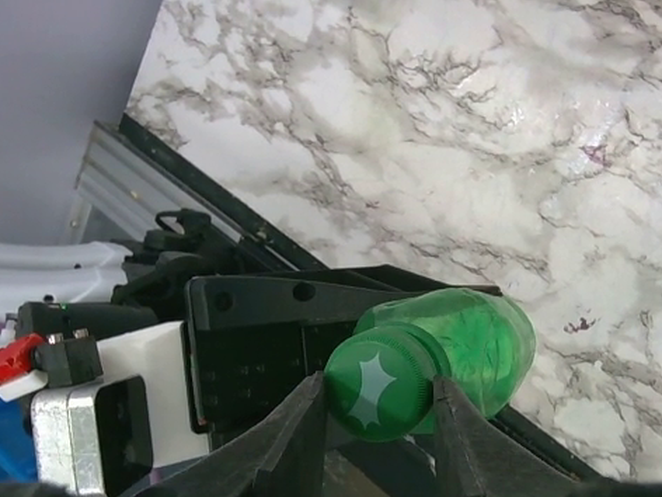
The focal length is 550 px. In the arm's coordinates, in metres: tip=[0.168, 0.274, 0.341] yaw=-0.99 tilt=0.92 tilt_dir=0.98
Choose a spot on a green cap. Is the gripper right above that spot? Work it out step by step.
Green cap: pixel (380, 371)
Spot straight below the gripper: (383, 390)
Gap right in the image ≈ 0.002 m
Gap up in the image ≈ 0.006 m
Image right, in the arm's axes = (cos(yaw), sin(yaw)) = (cos(-0.99), sin(-0.99)) = (0.549, -0.836)
Image up, in the arm's axes = (-sin(yaw), cos(yaw)) = (0.836, 0.549)
Move = gap right × image right + gap up × image up = 0.002 × (0.549, -0.836) + 0.006 × (0.836, 0.549) = (0.006, 0.002) m
New position = tip + move = (0.168, 0.274) + (0.006, 0.002) = (0.174, 0.276) m
Distance to move = √(0.006² + 0.002²) = 0.006 m
Lined up (within 0.02 m)? 0.006 < 0.02, so yes
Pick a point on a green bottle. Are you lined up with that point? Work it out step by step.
Green bottle: pixel (467, 336)
Spot straight below the gripper: (383, 390)
Gap right in the image ≈ 0.006 m
Gap up in the image ≈ 0.011 m
Image right, in the arm's axes = (cos(yaw), sin(yaw)) = (cos(-0.99), sin(-0.99)) = (0.549, -0.836)
Image up, in the arm's axes = (-sin(yaw), cos(yaw)) = (0.836, 0.549)
Move = gap right × image right + gap up × image up = 0.006 × (0.549, -0.836) + 0.011 × (0.836, 0.549) = (0.012, 0.001) m
New position = tip + move = (0.168, 0.274) + (0.012, 0.001) = (0.180, 0.275) m
Distance to move = √(0.012² + 0.001²) = 0.012 m
Lined up (within 0.02 m)? 0.012 < 0.02, so yes
